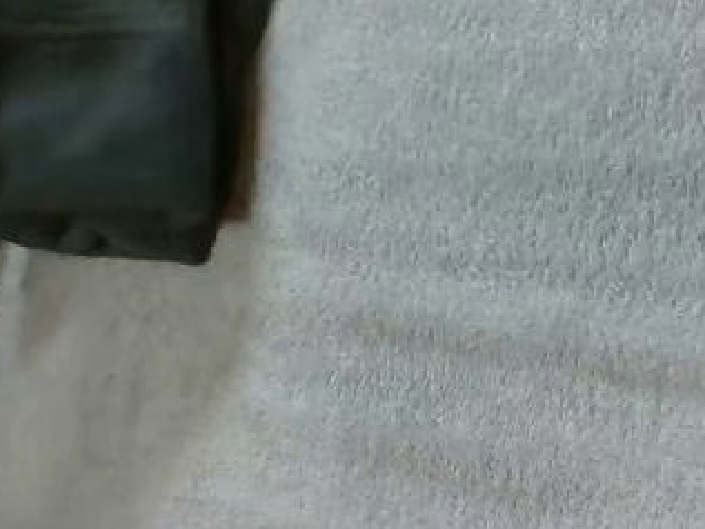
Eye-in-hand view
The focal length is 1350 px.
Answer this for the image: point (199,170) closer to the camera than point (530,412)?
No

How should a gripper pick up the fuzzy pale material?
Pinch a fold gently, then lift slowly.

Give the depth of point (419,410) relative to the camera. [mm]
497 mm

is the towel located at (65,47) closer than 1000 mm to the camera
Yes

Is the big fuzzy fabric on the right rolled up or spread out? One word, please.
Spread

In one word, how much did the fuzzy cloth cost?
Unknown

Point (383,432) is it farther from camera than point (272,83)?
No

